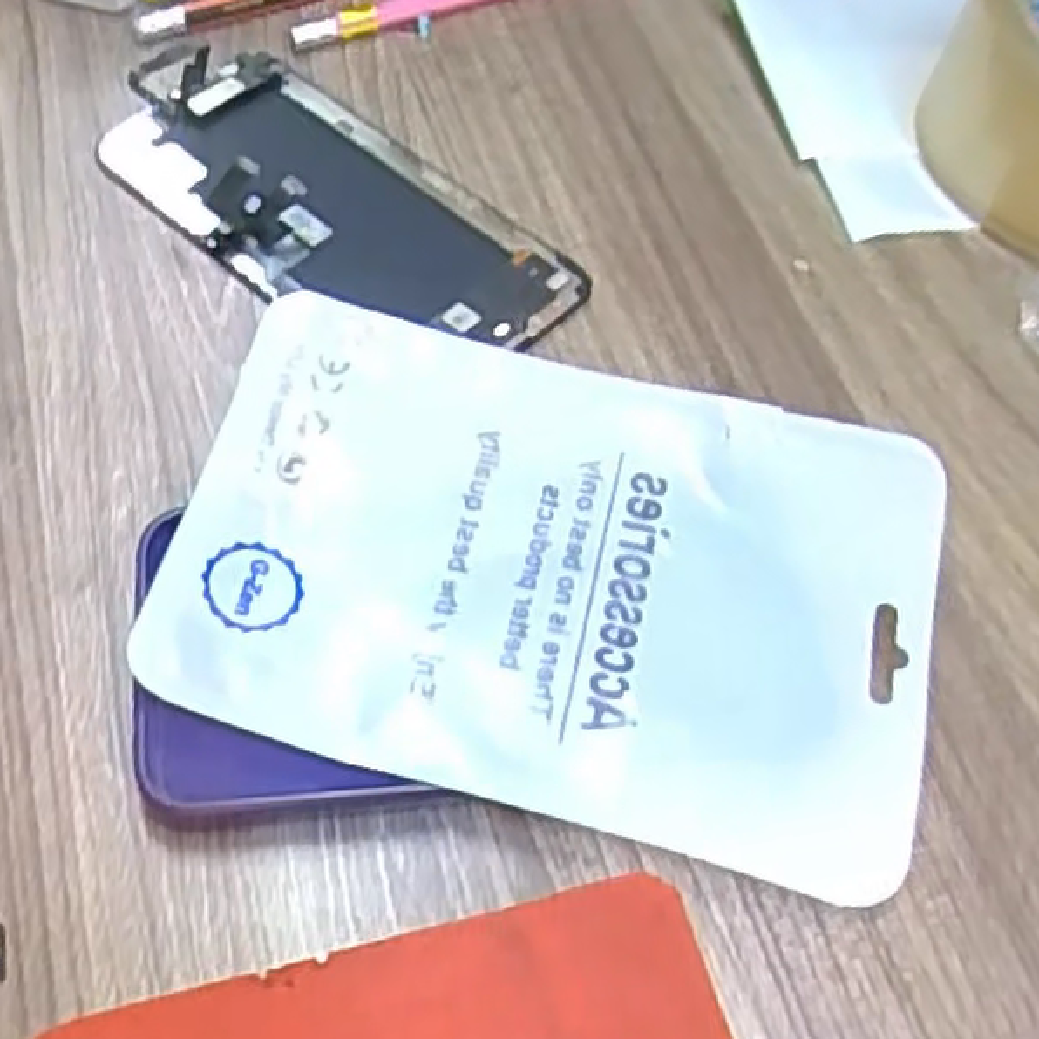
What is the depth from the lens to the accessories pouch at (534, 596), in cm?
27.1
